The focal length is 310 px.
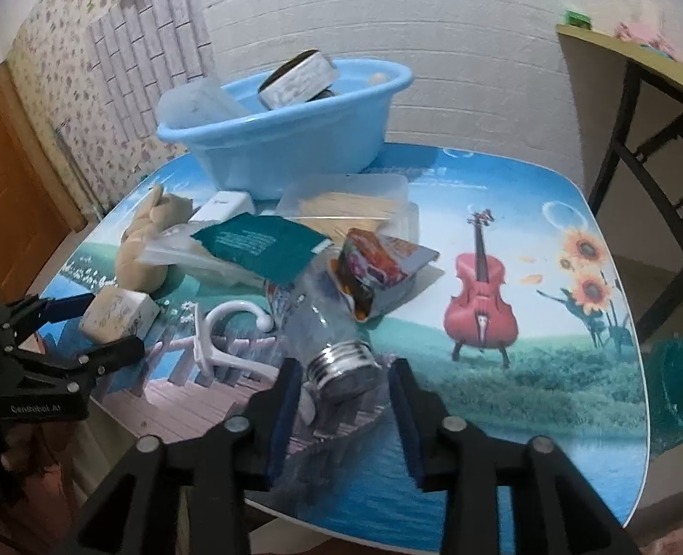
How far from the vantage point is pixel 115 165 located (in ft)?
3.642

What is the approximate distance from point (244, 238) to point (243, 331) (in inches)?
2.20

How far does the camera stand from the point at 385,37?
1.785 feet

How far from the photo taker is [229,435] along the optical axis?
0.222ft

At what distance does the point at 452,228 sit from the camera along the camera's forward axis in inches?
8.64

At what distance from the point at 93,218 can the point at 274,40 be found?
1.769m

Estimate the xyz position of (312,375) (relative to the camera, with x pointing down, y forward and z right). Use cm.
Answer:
(4.4, 13.3, -1.3)

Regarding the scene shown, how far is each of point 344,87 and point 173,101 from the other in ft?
0.701

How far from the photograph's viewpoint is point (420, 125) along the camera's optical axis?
706 mm

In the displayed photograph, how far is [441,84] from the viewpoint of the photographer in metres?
0.598

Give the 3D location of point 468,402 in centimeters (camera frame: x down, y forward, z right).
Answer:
(6.1, 13.3, 6.3)

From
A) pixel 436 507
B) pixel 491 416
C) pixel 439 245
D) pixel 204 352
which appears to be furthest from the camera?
pixel 439 245

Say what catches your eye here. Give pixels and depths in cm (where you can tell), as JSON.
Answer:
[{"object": "clear lidded tray", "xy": [348, 199]}, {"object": "snack packet", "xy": [378, 269], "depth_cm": 16.1}, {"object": "clear plastic bottle", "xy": [334, 334]}, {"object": "white hanger", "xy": [205, 346]}, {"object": "teal pouch", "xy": [259, 244], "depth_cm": 16.3}, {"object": "dark-framed side table", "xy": [672, 124]}]

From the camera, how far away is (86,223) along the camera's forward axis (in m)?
1.546

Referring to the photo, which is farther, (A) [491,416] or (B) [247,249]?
(B) [247,249]

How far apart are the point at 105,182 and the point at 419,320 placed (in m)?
1.776

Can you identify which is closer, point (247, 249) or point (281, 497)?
point (281, 497)

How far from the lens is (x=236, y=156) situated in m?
0.212
